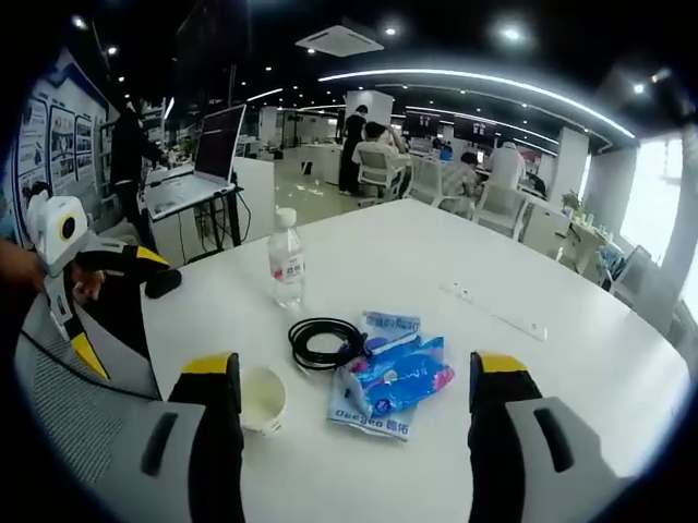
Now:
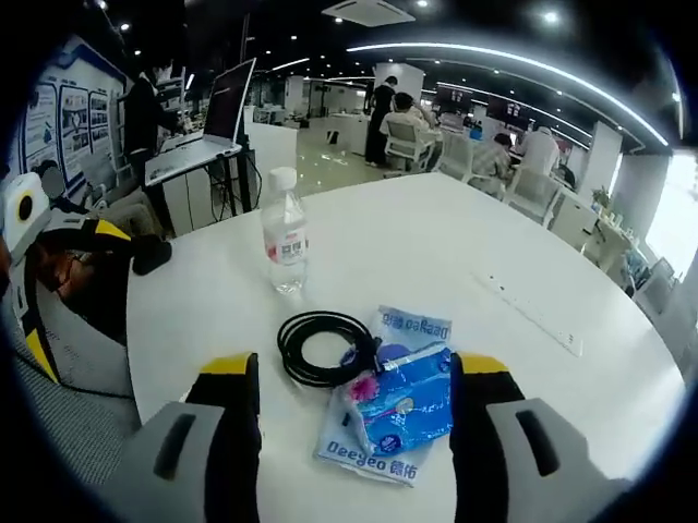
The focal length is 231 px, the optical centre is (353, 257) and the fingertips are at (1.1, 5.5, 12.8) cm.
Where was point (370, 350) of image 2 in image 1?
[360, 342]
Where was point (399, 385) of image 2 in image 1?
[384, 363]
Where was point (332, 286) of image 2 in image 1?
[325, 298]
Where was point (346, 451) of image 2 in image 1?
[350, 415]
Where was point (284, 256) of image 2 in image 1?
[288, 276]
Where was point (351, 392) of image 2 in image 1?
[349, 372]
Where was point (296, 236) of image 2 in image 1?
[296, 261]
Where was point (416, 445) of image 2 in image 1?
[404, 407]
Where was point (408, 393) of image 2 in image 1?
[391, 365]
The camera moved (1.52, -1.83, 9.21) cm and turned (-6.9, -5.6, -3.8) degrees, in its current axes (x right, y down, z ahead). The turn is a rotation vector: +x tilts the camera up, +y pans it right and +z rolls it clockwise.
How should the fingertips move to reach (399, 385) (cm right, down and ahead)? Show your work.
Match in image 1: (384, 363)
Lens distortion: too large to triangulate
Depth by eye ≈ 20.1 cm
Right of the camera ≈ 4.6 cm
Down from the camera ≈ 12.8 cm
Offset = (right, down, depth) - fingertips = (4.6, 12.8, 20.1) - (1.1, 5.5, 12.8) = (3.5, 7.3, 7.3) cm
If I closed now, would that point be between the fingertips? no
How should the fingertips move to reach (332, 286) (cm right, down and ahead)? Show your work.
Match in image 1: (325, 298)
Lens distortion: too large to triangulate
Depth by eye ≈ 35.0 cm
Right of the camera = (x - centre x) · depth / focal length = (332 - 353) · 35.0 / 231 = -3.2 cm
Down from the camera = (y - centre y) · depth / focal length = (286 - 257) · 35.0 / 231 = 4.4 cm
Offset = (right, down, depth) - fingertips = (-3.2, 4.4, 35.0) - (1.1, 5.5, 12.8) = (-4.3, -1.1, 22.2) cm
If I closed now, would that point be between the fingertips? no
